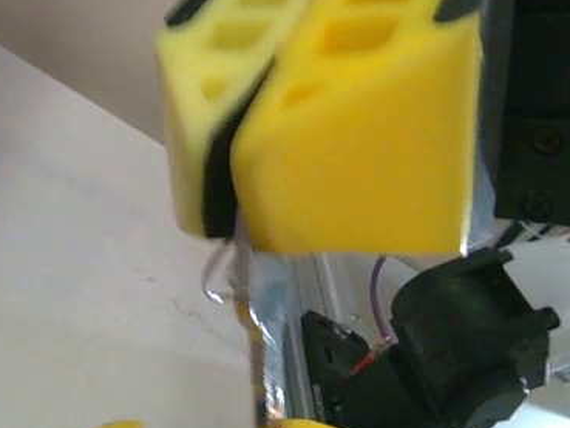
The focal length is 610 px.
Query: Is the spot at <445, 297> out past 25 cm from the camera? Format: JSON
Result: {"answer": true}
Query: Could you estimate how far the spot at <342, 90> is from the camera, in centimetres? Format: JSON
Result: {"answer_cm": 7.7}
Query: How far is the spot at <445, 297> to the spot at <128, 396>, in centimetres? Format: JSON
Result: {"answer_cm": 19.2}
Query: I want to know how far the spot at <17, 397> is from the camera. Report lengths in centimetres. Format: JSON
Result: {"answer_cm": 27.1}
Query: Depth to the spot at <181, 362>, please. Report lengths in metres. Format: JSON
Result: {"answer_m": 0.366}
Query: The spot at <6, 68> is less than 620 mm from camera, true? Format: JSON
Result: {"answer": true}
